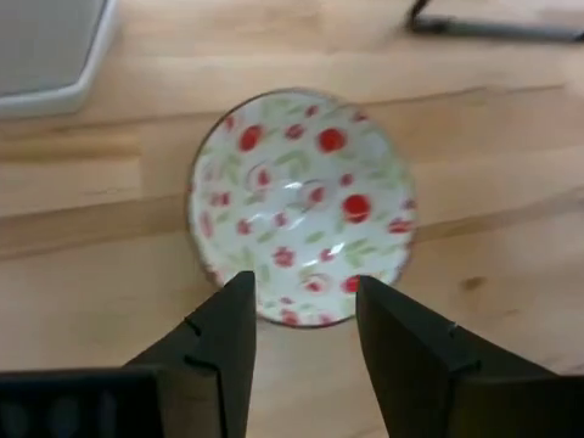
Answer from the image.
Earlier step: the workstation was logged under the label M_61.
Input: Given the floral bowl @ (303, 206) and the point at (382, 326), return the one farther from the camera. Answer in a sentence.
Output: Given the floral bowl @ (303, 206) and the point at (382, 326), the farther one from the lens is the floral bowl @ (303, 206).
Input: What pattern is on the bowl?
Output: The bowl has a pattern of red flowers and dots with green leaves on white.
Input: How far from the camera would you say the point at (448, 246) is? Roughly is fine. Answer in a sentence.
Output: The point at (448, 246) appears at a camera distance of 29 cm.
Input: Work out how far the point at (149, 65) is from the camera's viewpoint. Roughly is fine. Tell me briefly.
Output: The point at (149, 65) sits 23 cm from the camera.
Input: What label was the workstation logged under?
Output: The workstation was logged under the label M_61.
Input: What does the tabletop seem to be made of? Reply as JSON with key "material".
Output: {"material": "wood"}
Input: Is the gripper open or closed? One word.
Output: Open
